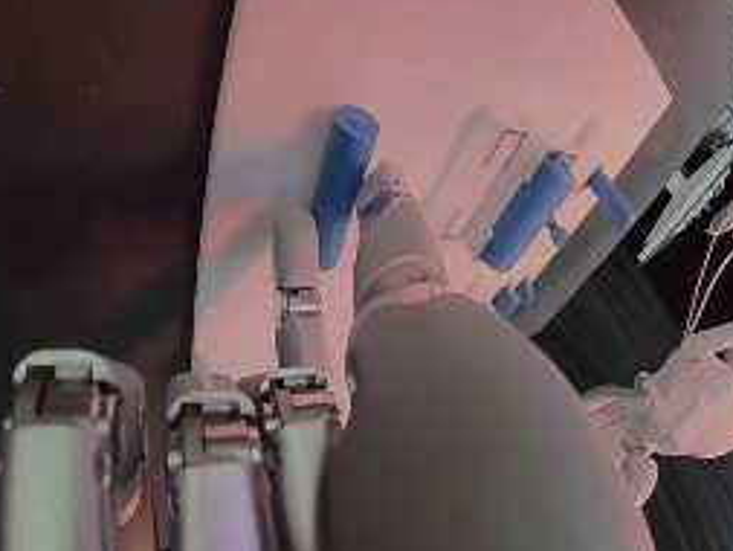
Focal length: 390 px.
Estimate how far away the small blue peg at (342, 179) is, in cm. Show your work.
Actual span ≈ 5.2 cm
Endpoints: (322, 267), (359, 109)
Apparent span = √((359 - 322)² + (267 - 109)²) = 162 px
Distance from the camera = focal length × actual span / apparent span = 390 × 5.2 / 162 = 12.5 cm
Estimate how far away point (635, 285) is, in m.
1.987
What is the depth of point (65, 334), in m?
0.108
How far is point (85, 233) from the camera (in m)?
0.091
